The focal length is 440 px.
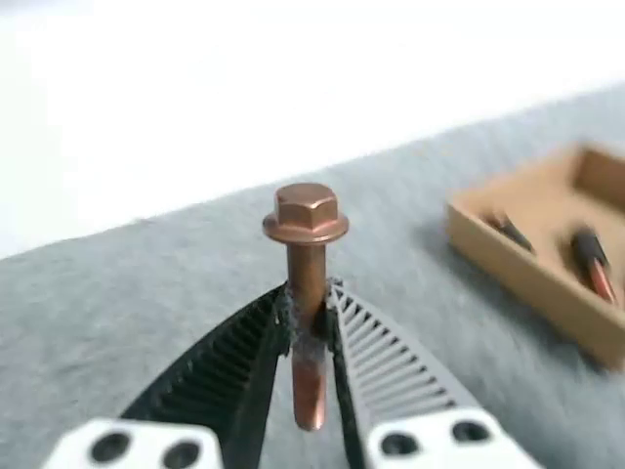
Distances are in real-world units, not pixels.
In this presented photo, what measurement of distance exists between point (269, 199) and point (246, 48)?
0.469 ft

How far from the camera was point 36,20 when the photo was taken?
33.9 centimetres

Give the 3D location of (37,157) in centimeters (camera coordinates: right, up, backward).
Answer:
(-24.1, 6.9, -39.0)

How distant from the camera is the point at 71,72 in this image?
36.7 centimetres

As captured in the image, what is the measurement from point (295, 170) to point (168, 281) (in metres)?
0.192

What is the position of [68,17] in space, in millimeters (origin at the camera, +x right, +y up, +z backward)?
(-190, 172, -346)

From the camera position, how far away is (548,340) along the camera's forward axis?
0.275 meters

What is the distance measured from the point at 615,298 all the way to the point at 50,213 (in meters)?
0.469

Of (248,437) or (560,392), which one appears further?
(560,392)

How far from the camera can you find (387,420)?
0.075m

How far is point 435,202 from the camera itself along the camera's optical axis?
1.327 feet

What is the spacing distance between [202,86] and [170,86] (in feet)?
0.094

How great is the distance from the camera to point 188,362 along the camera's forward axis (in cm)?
9.6

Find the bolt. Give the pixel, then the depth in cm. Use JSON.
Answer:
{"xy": [305, 256], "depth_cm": 11.0}

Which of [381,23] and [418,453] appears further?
[381,23]

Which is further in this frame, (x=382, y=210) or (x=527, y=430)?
(x=382, y=210)

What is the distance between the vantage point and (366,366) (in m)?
0.089

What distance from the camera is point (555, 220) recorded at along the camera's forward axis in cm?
35.9
